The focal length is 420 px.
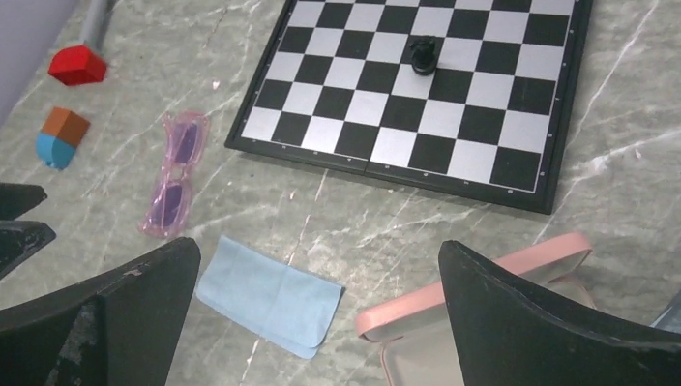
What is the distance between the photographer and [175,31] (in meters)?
0.559

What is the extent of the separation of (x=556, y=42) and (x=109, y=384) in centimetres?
42.2

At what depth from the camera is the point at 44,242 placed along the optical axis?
250mm

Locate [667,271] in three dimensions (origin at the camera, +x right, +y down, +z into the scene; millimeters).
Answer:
(246, 59, 317)

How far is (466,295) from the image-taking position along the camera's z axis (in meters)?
0.120

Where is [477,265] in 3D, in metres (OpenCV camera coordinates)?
(0.037, 0.020, 0.115)

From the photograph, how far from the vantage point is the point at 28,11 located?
61.7 cm

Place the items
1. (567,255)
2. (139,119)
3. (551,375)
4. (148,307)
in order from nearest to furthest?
(551,375)
(148,307)
(567,255)
(139,119)

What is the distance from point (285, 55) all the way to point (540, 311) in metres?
0.430

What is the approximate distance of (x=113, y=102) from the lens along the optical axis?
0.542m

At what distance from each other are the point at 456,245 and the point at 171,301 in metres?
0.091

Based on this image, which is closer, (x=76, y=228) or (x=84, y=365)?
(x=84, y=365)

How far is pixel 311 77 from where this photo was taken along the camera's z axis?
44.3 cm

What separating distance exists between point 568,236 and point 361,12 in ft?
1.039

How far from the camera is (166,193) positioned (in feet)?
1.507

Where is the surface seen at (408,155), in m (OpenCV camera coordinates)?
(0.061, -0.034, 0.383)

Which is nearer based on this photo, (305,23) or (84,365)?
(84,365)

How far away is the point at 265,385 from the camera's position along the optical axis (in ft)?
1.196

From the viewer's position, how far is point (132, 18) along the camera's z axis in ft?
1.944

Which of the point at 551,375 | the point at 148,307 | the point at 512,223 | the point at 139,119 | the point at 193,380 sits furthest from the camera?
the point at 139,119

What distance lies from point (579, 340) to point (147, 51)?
0.614 meters

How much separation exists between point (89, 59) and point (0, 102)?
7.72 inches

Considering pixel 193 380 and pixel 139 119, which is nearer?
pixel 193 380
